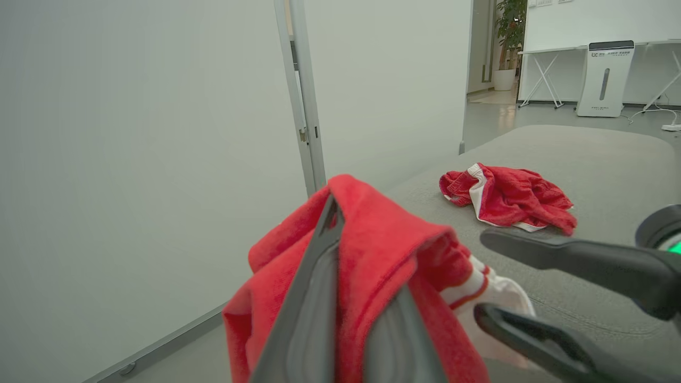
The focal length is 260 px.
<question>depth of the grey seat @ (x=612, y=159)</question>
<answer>658 millimetres</answer>
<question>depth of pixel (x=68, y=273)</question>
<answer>481 millimetres</answer>
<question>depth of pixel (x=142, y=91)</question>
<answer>500 millimetres</answer>
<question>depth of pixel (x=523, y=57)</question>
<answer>3096 millimetres</answer>
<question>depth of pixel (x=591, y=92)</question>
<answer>2312 millimetres</answer>
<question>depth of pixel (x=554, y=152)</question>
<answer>743 millimetres</answer>
